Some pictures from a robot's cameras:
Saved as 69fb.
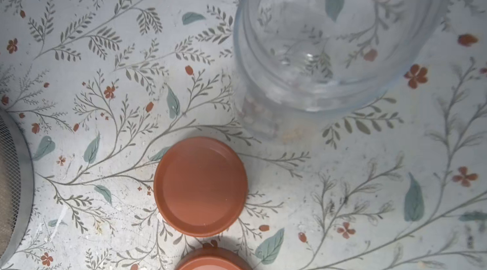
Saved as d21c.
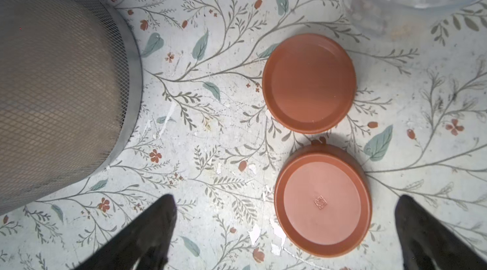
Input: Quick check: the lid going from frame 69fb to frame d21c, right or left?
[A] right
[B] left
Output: A
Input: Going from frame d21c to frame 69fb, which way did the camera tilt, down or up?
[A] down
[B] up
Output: B
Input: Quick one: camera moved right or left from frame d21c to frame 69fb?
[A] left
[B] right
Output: B
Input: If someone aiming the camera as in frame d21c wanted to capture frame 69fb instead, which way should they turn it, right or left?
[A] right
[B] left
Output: A
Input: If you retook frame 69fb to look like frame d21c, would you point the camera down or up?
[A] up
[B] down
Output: B
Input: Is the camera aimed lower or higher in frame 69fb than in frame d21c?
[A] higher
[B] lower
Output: A
